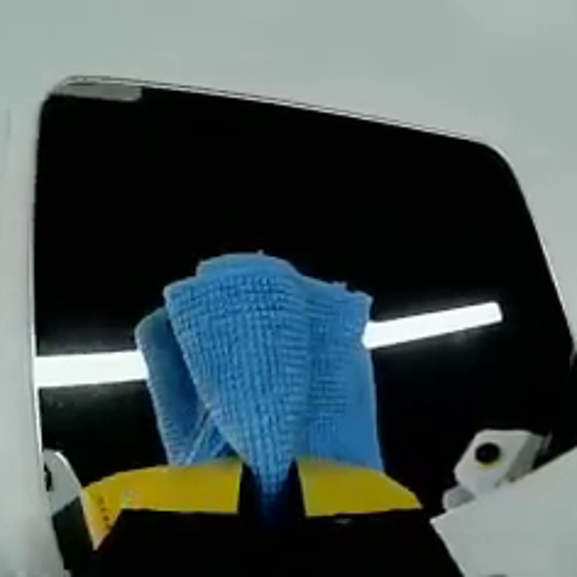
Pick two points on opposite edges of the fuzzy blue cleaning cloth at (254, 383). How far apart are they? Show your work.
True span ≈ 6.2 cm
Opposite edges: (154, 410), (367, 354)
Span in the image = √((367 − 154)² + (410 − 354)²) = 220 px
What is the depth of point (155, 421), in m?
0.131
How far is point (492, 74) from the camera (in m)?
0.310
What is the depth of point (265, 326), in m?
0.131
